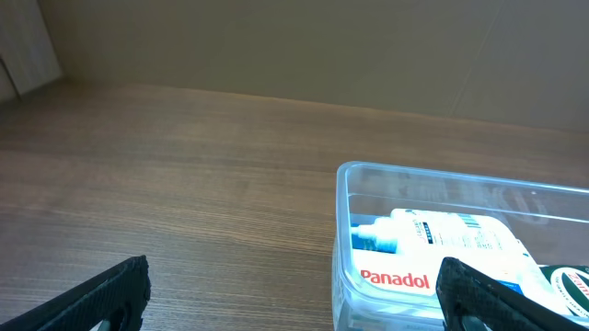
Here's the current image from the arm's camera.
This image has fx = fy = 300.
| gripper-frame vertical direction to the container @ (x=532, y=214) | down |
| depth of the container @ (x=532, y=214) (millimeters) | 294 |
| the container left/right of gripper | right |
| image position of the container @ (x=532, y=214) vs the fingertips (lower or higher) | higher |
